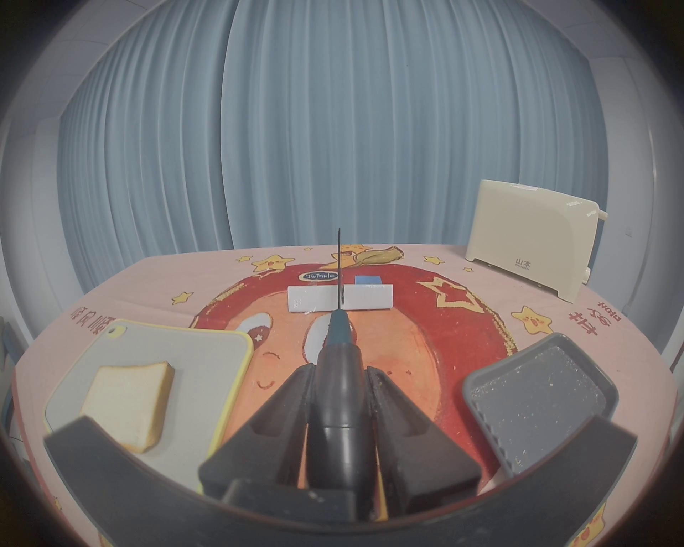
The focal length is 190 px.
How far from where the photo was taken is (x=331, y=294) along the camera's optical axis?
0.646ft

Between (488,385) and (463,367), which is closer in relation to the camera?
(488,385)

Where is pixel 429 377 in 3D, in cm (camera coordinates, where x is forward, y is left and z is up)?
(12.0, -6.5, -7.8)

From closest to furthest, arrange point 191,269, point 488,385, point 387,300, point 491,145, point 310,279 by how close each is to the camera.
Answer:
point 488,385 → point 387,300 → point 310,279 → point 191,269 → point 491,145

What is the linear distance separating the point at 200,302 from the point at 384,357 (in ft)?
0.783

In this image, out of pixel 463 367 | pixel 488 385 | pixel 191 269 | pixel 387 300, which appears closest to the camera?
pixel 488 385

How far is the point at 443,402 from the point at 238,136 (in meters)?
1.088

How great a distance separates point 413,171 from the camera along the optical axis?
2.536 feet

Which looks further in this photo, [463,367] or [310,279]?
[310,279]

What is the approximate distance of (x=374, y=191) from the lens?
80.5 centimetres

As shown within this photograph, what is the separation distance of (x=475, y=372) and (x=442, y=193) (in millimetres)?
928

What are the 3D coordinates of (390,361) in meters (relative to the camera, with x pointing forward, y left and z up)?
(0.137, -0.039, -0.070)

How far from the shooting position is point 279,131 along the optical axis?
0.710 metres

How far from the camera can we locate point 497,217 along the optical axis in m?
0.250

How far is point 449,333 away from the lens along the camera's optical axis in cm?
15.9

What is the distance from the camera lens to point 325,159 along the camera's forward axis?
0.749m

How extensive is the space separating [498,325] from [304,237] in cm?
87.2

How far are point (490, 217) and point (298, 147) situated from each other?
2.727 ft

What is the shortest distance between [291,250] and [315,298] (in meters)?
0.225

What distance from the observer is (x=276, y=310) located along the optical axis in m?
0.203

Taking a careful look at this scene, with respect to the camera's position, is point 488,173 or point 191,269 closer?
point 191,269

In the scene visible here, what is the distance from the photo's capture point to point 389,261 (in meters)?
0.324

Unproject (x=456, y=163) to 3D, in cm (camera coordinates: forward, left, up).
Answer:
(75.4, -57.4, 55.3)
